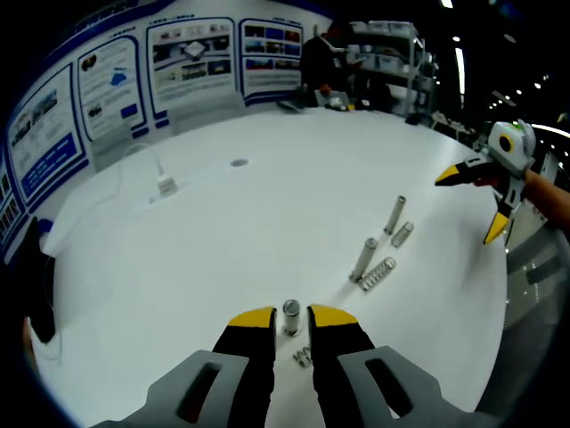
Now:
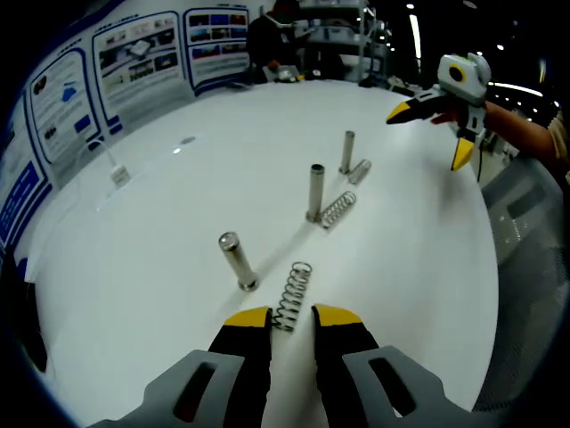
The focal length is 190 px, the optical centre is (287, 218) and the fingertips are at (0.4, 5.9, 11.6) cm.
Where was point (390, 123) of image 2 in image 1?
[438, 185]
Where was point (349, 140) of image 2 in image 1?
[399, 206]
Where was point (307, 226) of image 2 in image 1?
[349, 286]
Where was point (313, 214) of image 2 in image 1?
[356, 275]
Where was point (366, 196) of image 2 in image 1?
[405, 261]
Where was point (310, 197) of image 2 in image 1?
[357, 263]
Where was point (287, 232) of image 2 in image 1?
[330, 289]
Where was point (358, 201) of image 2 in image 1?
[397, 266]
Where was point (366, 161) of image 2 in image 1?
[409, 224]
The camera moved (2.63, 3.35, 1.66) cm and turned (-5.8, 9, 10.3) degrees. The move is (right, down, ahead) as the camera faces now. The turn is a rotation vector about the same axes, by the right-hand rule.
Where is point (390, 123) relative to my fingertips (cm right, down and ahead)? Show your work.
Match in image 1: (438, 185)
Lens distortion: too large to triangulate
Depth by eye ≈ 22.1 cm
Right of the camera ≈ 15.0 cm
Down from the camera ≈ -13.8 cm
From the fingertips = (right, down, depth) − fingertips = (15.0, -13.8, 22.1) − (0.4, 5.9, 11.6) = (14.6, -19.7, 10.5) cm
Between the fingers? no
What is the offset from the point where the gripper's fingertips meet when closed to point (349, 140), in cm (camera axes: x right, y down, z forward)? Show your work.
Match in image 1: (399, 206)
Lens distortion: too large to triangulate
Depth by eye ≈ 20.5 cm
Right of the camera ≈ 7.4 cm
Down from the camera ≈ -9.3 cm
From the fingertips = (right, down, depth) − fingertips = (7.4, -9.3, 20.5) − (0.4, 5.9, 11.6) = (7.0, -15.2, 8.9) cm
Between the fingers? no
